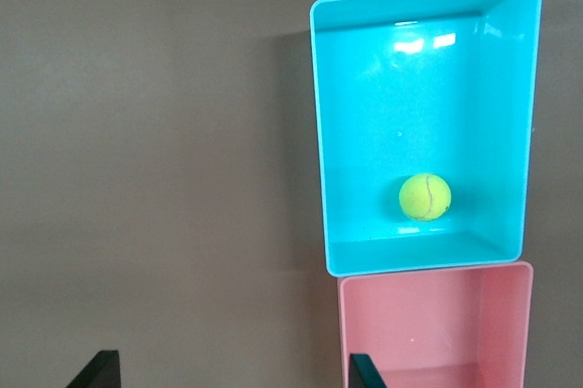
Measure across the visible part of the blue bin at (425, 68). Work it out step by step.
True span ≈ 24.9 cm
Opposite edges: (319, 133), (530, 119)
Span in pixels = √((530 − 319)² + (133 − 119)²) = 211 px
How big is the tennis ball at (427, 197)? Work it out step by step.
True span ≈ 6.3 cm
Opposite edges: (399, 197), (450, 197)
Span in pixels = 450 − 399 = 51 px
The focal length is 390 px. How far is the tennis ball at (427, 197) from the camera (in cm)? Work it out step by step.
Distance from the camera = focal length × true span ÷ span in pixels = 390 × 6.3 ÷ 51 = 48.2 cm
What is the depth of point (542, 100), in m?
0.519
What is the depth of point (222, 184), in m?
0.562
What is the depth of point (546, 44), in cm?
50.2
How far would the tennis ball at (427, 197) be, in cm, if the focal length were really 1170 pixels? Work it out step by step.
Distance from the camera = focal length × true span ÷ span in pixels = 1170 × 6.3 ÷ 51 = 144.5 cm
